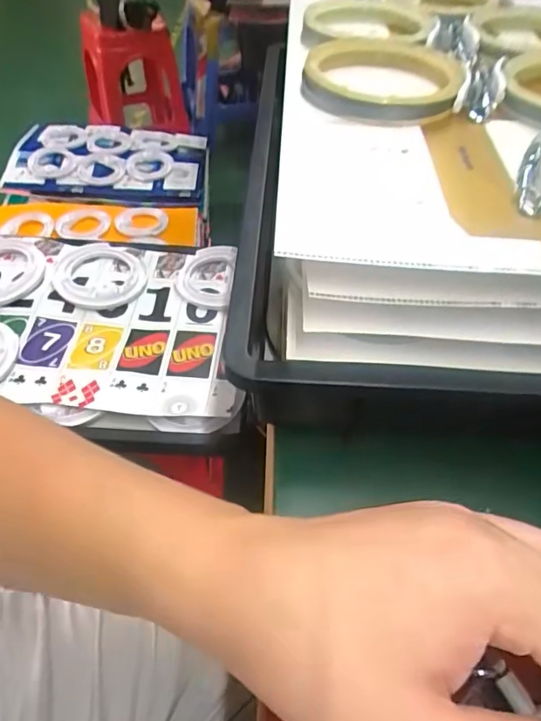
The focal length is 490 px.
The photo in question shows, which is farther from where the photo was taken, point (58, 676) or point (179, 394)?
point (179, 394)

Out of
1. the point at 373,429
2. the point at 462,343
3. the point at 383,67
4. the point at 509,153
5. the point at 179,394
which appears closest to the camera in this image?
the point at 462,343

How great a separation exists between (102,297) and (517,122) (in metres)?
0.555

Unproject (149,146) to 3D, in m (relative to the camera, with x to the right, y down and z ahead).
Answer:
(-0.364, -0.645, 1.487)

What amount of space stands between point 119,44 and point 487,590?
6.307 ft

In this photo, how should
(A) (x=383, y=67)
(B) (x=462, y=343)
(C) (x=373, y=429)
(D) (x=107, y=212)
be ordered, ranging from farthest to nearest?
1. (D) (x=107, y=212)
2. (A) (x=383, y=67)
3. (C) (x=373, y=429)
4. (B) (x=462, y=343)

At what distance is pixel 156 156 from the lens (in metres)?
1.466

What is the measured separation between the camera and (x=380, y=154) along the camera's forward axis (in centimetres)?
33.8

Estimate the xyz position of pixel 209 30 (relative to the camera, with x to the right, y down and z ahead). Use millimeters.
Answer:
(-191, -1041, 1555)

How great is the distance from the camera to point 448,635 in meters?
0.142

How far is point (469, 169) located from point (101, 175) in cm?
126.7

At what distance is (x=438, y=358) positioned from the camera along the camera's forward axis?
294 mm

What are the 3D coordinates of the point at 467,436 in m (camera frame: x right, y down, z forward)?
(0.133, 0.052, 0.333)

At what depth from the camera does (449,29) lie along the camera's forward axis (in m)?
0.456

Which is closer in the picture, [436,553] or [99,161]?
[436,553]

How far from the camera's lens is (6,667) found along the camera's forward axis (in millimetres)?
386

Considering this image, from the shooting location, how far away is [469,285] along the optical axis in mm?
261

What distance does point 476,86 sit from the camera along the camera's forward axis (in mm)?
378

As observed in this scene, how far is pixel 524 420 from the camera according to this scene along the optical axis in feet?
1.025

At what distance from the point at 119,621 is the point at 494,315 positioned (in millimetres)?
372

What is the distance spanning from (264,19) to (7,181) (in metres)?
0.988

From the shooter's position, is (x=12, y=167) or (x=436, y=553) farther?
(x=12, y=167)

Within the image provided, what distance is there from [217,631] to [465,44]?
0.519 m
